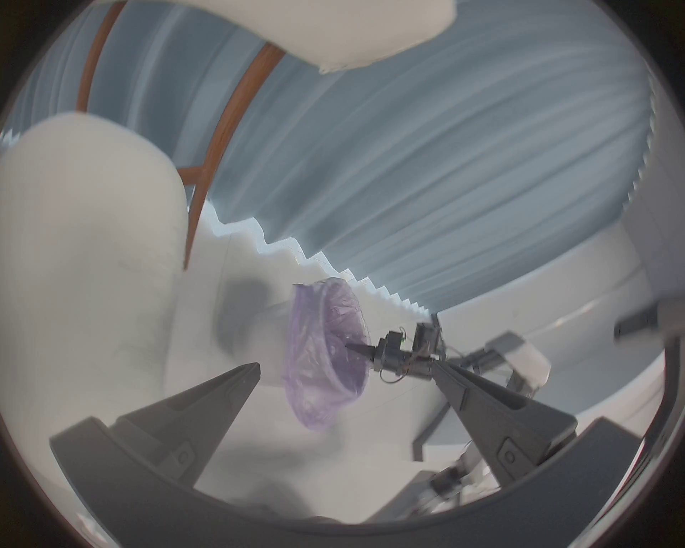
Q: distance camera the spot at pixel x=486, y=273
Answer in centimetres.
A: Roughly 125.9 centimetres from the viewpoint.
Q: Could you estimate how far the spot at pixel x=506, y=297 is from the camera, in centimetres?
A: Approximately 155.1 centimetres.
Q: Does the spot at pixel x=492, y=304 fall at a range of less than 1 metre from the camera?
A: No
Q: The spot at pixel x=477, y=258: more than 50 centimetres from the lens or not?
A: Yes
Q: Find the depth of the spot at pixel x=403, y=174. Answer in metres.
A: The depth is 0.570 metres.
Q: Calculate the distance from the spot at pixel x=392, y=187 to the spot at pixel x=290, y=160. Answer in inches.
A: I'd say 13.9 inches.
